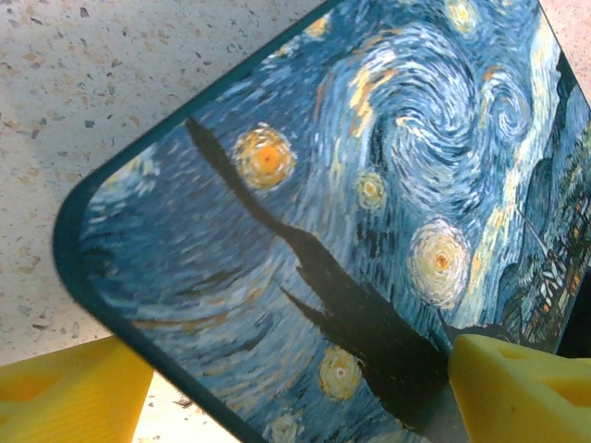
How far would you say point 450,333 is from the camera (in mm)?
93

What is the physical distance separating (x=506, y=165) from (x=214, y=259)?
0.096 m

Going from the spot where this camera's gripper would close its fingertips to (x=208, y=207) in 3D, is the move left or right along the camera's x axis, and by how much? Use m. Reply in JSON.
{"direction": "left", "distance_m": 0.017}

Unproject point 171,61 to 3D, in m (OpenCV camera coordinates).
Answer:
(-0.048, -0.062, 0.139)

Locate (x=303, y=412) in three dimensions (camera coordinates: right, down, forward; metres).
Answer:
(0.002, 0.040, 0.075)

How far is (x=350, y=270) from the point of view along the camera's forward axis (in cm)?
8.0

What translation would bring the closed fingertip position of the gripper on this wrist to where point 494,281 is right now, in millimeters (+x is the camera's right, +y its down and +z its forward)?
(56, -17, 10)

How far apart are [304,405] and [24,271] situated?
0.313ft

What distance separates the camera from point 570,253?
128 mm

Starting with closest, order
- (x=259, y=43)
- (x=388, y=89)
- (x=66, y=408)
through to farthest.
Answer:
(x=66, y=408) → (x=388, y=89) → (x=259, y=43)

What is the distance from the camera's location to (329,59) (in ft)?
0.265

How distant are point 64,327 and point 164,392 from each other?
4.1 cm

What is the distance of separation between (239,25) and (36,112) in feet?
0.287

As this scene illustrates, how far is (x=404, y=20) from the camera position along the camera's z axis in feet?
0.307

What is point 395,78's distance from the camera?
9.0 centimetres

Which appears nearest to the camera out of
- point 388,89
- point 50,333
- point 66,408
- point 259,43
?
point 66,408

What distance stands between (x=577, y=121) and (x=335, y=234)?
0.413ft

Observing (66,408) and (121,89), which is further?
(121,89)

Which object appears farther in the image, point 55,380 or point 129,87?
point 129,87

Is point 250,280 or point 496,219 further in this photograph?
point 496,219

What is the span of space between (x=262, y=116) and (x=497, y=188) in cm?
7.7

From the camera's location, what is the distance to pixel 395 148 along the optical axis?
0.088 m

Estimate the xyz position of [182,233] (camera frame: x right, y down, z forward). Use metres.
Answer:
(-0.020, 0.002, 0.062)

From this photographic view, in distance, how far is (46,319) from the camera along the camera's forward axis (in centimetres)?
11.2

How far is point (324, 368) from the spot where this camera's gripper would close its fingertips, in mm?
18

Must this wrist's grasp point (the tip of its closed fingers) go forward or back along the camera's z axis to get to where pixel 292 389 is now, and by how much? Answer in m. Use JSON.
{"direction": "back", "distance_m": 0.020}

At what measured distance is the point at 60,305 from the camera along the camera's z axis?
114 millimetres
